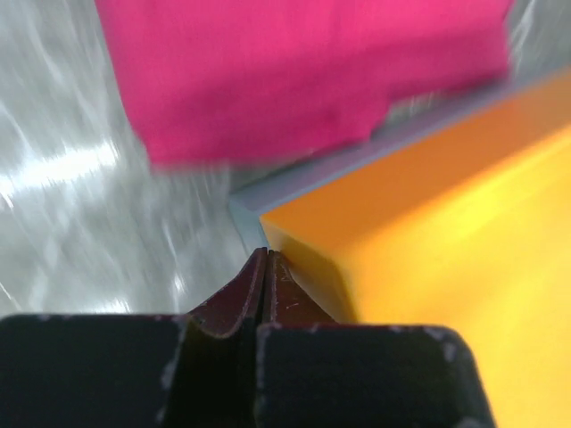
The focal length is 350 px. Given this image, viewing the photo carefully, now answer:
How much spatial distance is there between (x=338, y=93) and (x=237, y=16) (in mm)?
73

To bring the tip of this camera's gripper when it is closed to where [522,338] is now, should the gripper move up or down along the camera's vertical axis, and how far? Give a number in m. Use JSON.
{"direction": "down", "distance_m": 0.035}

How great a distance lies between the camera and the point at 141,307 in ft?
0.724

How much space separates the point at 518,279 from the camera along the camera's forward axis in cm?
14.3

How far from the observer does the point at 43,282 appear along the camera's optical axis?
0.198m

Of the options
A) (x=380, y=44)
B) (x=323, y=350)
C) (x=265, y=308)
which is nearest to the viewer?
(x=323, y=350)

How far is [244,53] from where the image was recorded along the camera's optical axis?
0.604 feet

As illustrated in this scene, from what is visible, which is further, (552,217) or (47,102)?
(47,102)

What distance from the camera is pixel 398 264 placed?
11.7 centimetres

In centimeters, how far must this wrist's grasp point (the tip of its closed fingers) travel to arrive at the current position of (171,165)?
9.6

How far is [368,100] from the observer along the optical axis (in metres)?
0.226

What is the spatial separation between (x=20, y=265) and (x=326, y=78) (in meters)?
0.205

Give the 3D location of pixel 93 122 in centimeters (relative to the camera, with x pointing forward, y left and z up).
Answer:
(19.4, 10.7, 5.2)

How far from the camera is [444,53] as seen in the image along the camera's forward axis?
0.229 m

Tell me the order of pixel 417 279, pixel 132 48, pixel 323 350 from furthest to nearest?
pixel 132 48 > pixel 417 279 > pixel 323 350

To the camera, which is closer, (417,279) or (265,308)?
(265,308)

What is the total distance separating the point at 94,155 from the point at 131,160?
0.065 feet

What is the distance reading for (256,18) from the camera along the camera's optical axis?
0.597 ft

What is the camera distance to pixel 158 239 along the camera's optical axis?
8.56 inches

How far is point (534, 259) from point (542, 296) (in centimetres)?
1.8

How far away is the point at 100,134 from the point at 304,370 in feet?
0.673

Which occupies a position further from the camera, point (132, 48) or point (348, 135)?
point (348, 135)

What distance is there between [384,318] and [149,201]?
156 millimetres

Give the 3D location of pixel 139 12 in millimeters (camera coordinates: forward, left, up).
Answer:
(167, 70, 99)

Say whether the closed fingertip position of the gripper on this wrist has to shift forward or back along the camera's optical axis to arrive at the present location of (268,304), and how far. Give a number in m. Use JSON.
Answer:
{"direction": "back", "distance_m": 0.061}

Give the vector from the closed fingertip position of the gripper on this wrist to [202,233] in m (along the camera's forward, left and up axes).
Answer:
(0.077, 0.047, 0.007)

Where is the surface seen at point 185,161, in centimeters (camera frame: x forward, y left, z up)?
(20.0, 5.7, 3.1)
